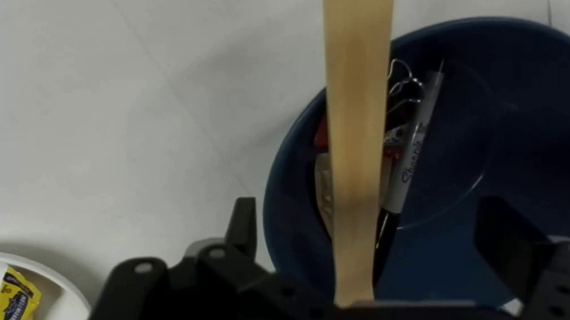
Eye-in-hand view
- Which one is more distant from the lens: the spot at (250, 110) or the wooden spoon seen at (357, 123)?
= spot at (250, 110)
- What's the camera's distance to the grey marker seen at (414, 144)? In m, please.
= 0.224
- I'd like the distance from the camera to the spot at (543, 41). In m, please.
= 0.174
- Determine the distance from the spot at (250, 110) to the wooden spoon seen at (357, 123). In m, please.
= 0.092
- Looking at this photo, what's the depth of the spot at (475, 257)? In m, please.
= 0.252
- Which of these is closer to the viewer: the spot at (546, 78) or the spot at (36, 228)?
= spot at (546, 78)
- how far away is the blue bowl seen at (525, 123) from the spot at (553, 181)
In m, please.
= 0.036
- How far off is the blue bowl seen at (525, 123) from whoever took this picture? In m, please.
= 0.235
